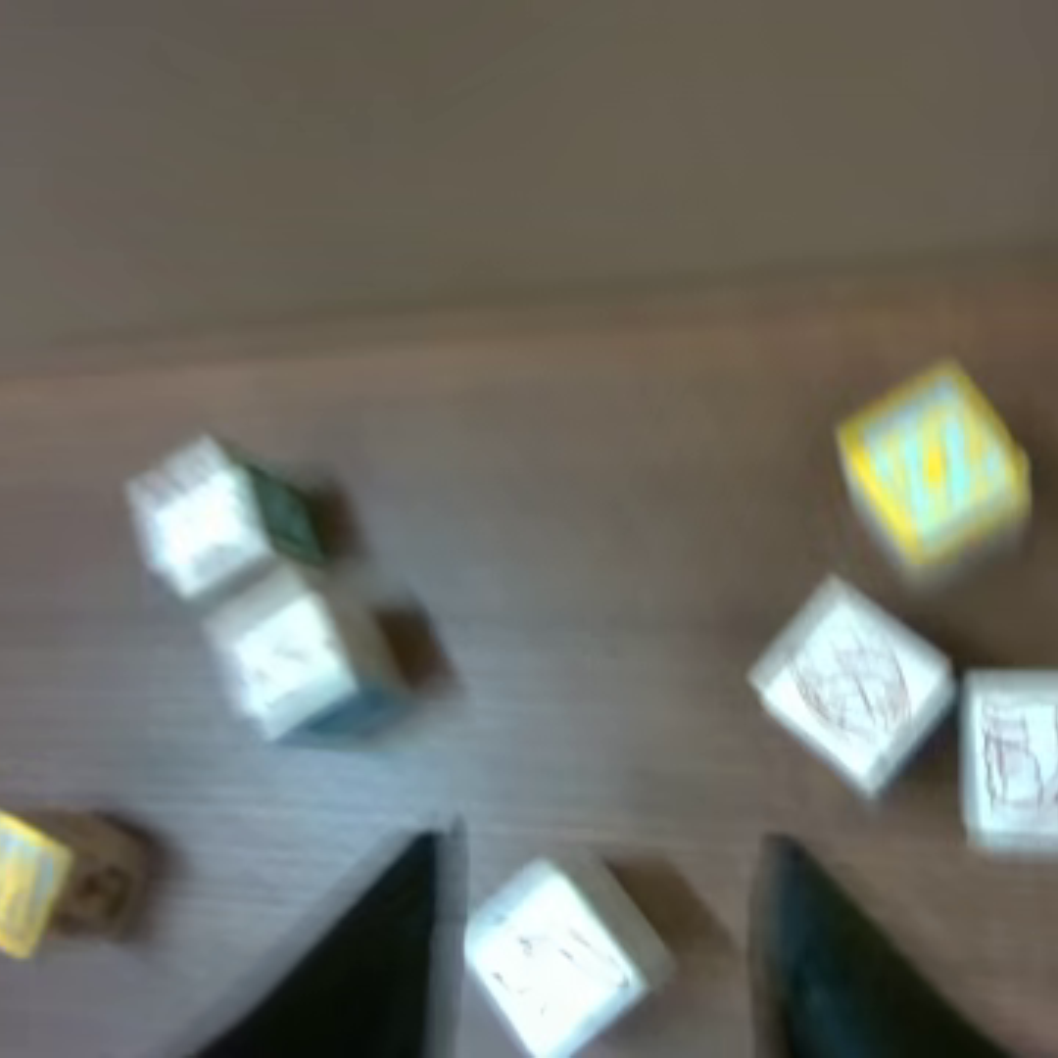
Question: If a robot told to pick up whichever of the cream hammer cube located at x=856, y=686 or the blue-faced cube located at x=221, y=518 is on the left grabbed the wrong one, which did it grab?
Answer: the cream hammer cube

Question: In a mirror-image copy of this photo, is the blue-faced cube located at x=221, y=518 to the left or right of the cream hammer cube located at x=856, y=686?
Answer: right

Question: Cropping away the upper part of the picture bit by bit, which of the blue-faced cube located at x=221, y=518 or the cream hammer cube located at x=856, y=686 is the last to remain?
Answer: the cream hammer cube

